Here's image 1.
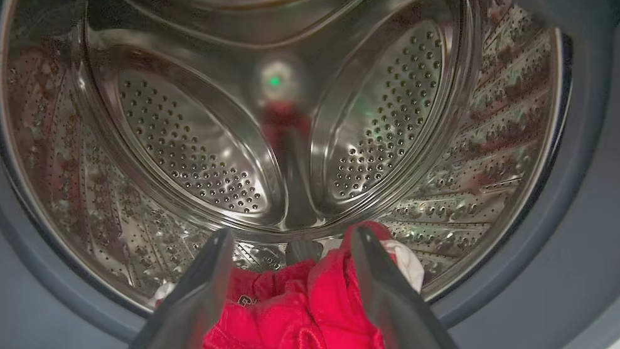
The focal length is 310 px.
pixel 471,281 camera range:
0.202 m
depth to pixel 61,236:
0.190 m
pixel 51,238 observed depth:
0.178 m
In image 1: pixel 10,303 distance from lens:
0.139 m
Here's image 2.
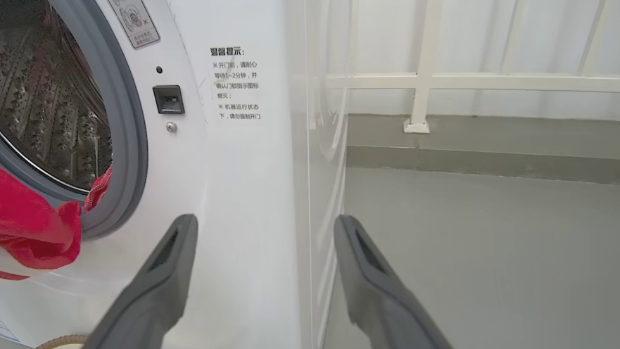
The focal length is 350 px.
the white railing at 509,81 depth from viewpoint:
1.012 m
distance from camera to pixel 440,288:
0.676 m
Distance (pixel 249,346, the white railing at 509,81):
0.989 m
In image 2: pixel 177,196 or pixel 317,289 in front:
pixel 177,196
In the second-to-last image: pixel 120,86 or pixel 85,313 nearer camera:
pixel 85,313
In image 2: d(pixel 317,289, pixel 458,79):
0.844 m
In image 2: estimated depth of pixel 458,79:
1.024 m
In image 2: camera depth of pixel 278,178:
0.241 m
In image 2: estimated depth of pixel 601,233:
0.811 m
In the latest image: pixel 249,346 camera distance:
0.353 m
